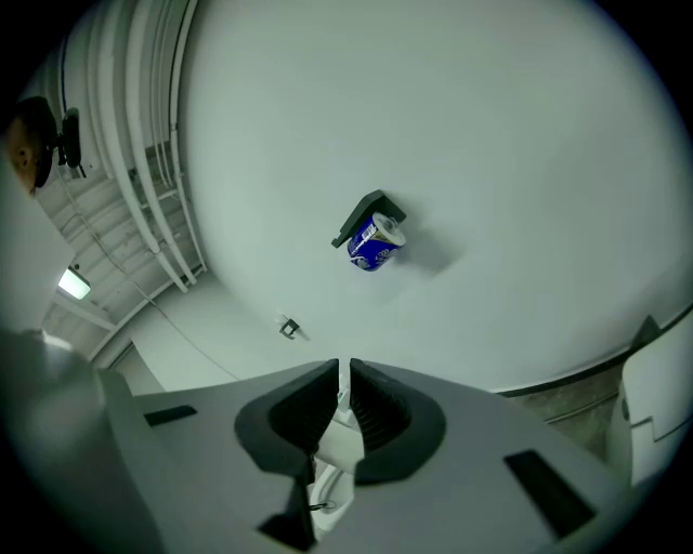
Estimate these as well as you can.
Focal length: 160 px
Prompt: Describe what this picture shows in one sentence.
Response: A wide-angle view past a gripper's dark jaws shows a blue can in a dark holder on a pale wall, with pipes and beams overhead to the left.

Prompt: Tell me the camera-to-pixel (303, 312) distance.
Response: 102.8 centimeters.

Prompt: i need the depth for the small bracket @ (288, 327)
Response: 129.6 centimeters.

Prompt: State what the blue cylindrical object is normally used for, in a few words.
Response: Holding a drink

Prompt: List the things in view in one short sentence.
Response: There is a blue can, a dark holder, a pale wall, a small wall fixture, a lit ceiling light, white pipes and a gripper.

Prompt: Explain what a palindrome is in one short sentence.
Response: A palindrome is a word or phrase that reads the same forwards and backwards, such as "level".

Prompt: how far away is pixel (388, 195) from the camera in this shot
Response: 37.4 centimeters.

